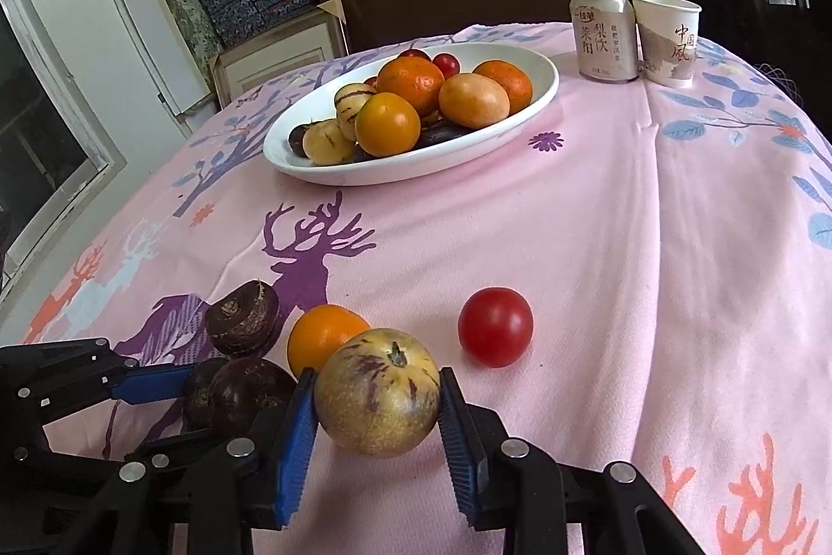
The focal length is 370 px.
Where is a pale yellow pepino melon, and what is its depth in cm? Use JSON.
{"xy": [377, 392], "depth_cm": 9.6}
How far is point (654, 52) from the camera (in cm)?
21.4
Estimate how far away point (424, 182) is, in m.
0.235
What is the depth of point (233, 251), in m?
0.257
